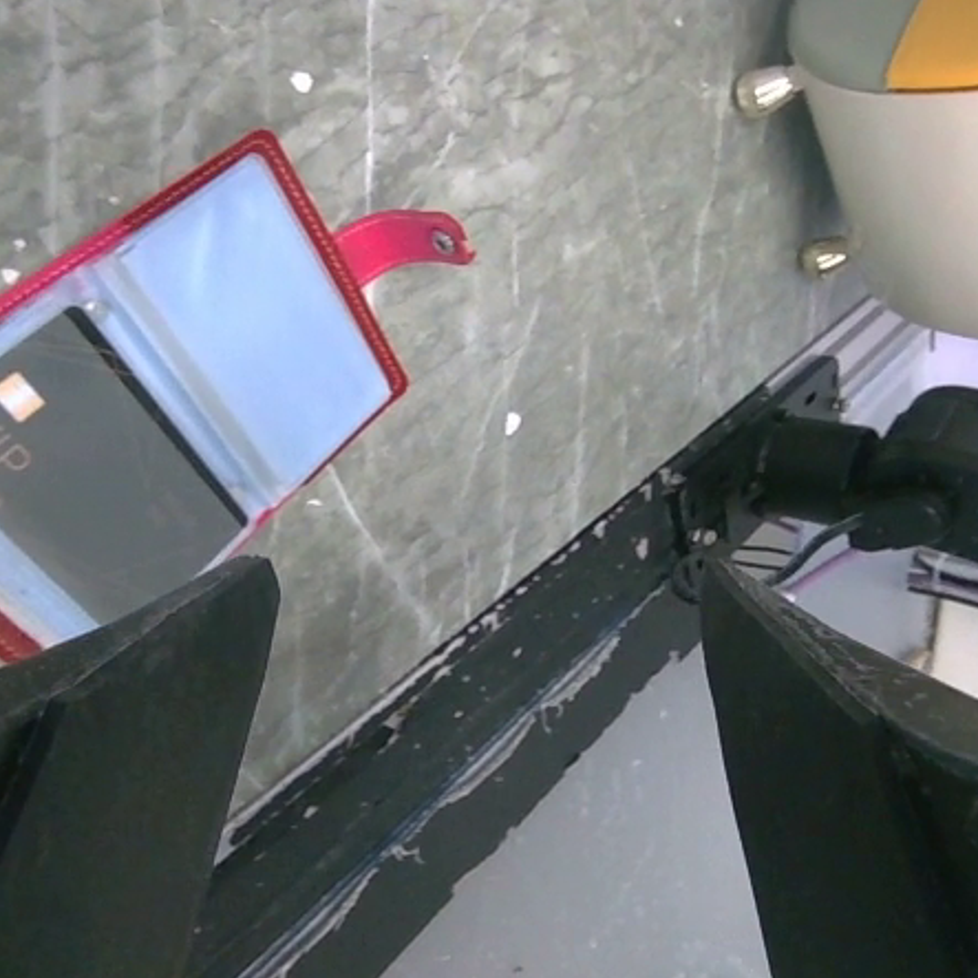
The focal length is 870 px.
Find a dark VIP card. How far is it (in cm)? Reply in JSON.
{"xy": [51, 438], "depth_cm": 23.2}
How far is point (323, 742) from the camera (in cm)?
33.3
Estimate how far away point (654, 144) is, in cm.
42.1
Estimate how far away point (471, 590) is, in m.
0.378
